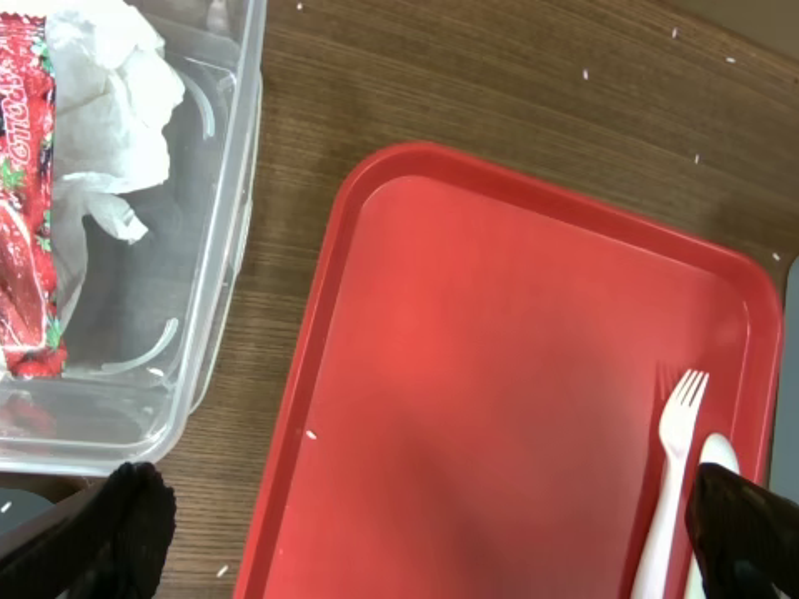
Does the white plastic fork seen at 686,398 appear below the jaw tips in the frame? No.
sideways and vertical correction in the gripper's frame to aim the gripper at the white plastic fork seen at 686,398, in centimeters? Go 16.2 cm right and 13.2 cm down.
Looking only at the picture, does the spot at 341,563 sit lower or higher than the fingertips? The spot at 341,563 is lower in the picture.
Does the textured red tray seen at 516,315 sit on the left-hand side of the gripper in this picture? No
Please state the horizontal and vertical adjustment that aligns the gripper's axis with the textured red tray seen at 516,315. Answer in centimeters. It's 5.0 cm right and 7.1 cm down.
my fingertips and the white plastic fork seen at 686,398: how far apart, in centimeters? About 29.4 cm straight-line.
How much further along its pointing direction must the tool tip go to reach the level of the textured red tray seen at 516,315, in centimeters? Approximately 20.4 cm.
